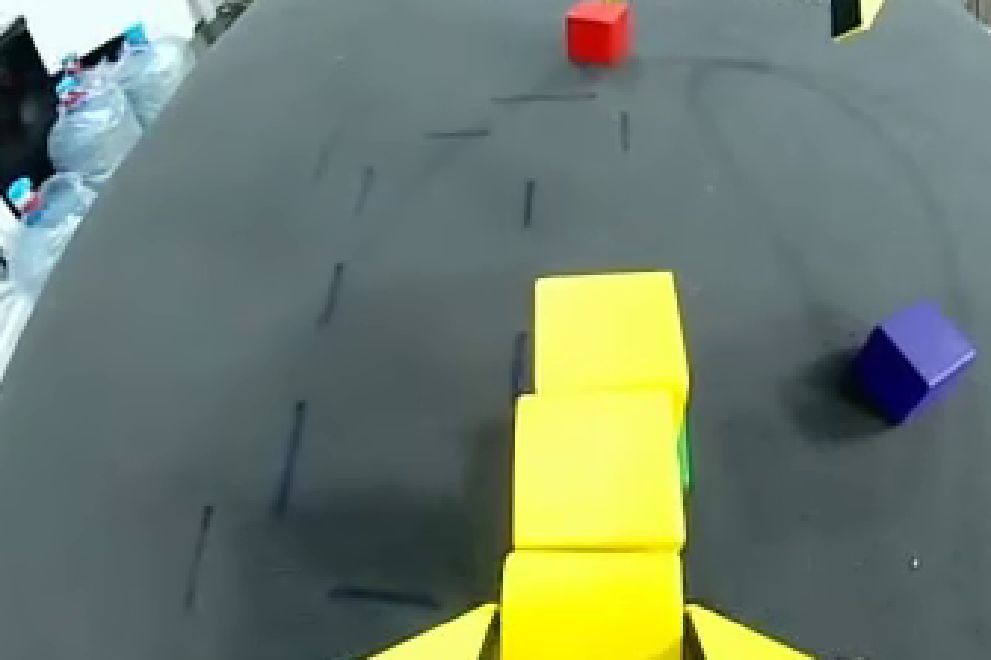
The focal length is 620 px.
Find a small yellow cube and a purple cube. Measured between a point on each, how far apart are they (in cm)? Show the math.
Small yellow cube: at (604, 327), depth ≈ 13.0 cm
Purple cube: at (912, 356), depth ≈ 19.7 cm
Gap in the image plane ≈ 10.9 cm
Depth gap = 19.7 − 13.0 = 6.7 cm
Total distance = √(gap in the image plane² + depth gap²) = √(10.9² + 6.7²) = 12.8 cm
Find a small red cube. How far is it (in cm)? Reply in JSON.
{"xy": [599, 25], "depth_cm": 32.6}
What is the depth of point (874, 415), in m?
0.220
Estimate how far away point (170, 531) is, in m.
0.196
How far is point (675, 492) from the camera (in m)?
0.108
